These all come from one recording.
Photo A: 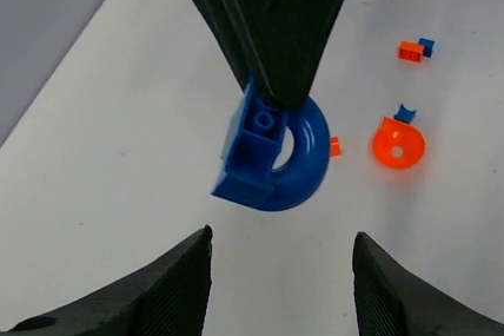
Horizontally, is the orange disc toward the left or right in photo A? right
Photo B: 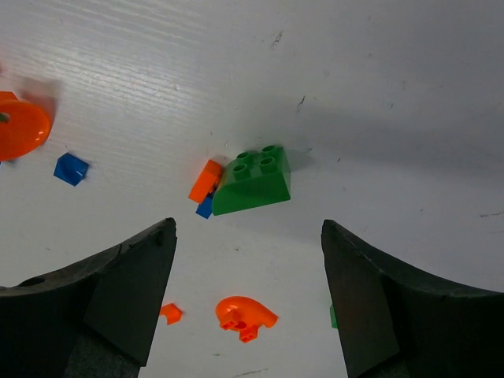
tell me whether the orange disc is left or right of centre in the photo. left
